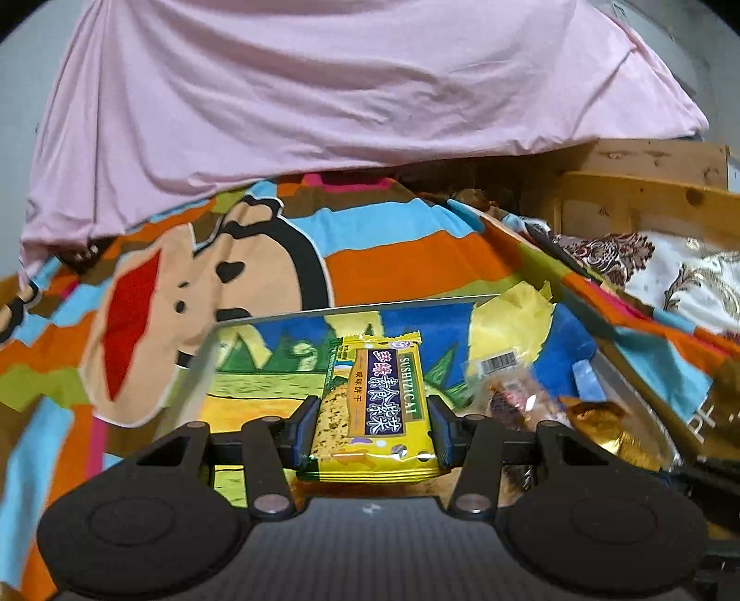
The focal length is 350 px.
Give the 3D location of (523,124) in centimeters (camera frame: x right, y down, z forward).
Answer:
(26.3, -34.4, 48.4)

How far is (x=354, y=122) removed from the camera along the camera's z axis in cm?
50.1

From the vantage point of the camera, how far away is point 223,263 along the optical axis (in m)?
0.391

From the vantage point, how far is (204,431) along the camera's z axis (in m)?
0.086

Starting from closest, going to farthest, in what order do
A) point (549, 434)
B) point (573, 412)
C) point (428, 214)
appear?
1. point (549, 434)
2. point (573, 412)
3. point (428, 214)

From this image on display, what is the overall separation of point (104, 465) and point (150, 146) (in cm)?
62.4

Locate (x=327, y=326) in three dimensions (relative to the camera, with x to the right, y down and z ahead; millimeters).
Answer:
(-45, 6, 342)

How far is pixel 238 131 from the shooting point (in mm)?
517

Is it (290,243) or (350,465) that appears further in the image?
(290,243)

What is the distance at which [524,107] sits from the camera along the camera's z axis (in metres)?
0.474

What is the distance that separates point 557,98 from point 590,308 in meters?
0.433

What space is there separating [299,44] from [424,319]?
1.791 feet

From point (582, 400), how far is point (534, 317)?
0.139 m

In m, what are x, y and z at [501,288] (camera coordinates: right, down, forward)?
(0.151, -0.038, 0.381)

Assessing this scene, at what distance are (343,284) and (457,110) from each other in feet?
1.193

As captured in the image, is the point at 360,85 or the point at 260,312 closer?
the point at 260,312

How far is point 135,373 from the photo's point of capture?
0.268 metres

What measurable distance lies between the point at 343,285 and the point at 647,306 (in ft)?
1.159

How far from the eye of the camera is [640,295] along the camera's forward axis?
317mm

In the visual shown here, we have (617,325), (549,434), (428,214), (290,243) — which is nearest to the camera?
(549,434)

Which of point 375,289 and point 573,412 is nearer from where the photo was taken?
point 573,412

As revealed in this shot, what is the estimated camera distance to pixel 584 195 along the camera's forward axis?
0.507 meters

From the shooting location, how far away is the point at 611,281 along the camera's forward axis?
0.365 metres
